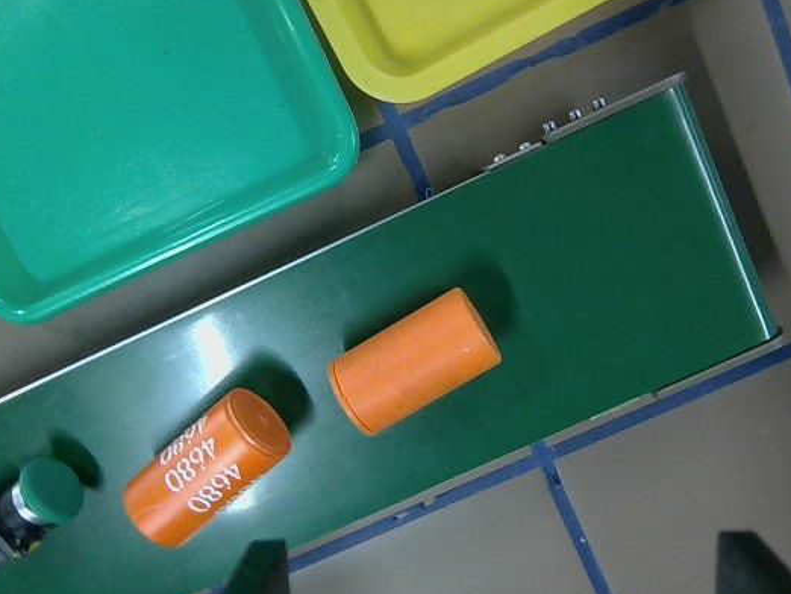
Current distance from fingertips to the green button at (x=50, y=487) in meters? Number only. 0.327
Is the green tray at (x=150, y=103) inside 0.9 m of the manipulator's finger tips? Yes.
